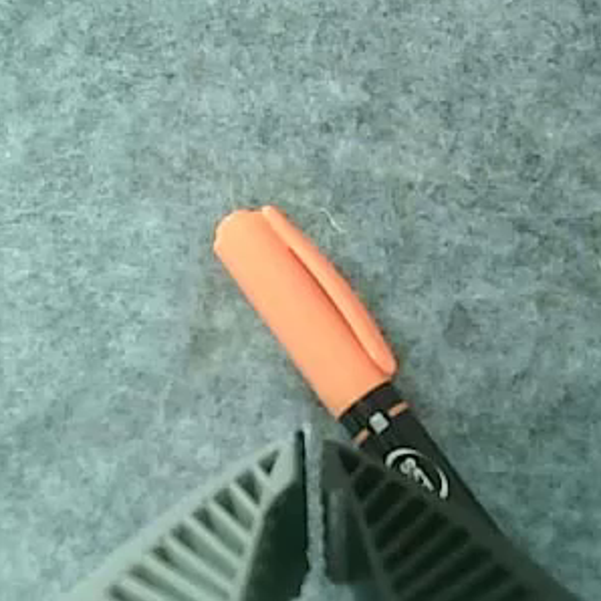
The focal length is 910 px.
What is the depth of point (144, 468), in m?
0.155
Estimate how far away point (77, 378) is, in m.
0.160
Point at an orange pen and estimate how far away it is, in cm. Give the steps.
Location: (323, 325)
Opposite edges: (315, 389), (383, 339)
Span in pixels = √((383 − 315)² + (389 − 339)²) = 84 px
Actual span ≈ 1.4 cm
Distance = focal length × actual span / span in pixels = 910 × 1.4 / 84 = 15.2 cm
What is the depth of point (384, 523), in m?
0.111
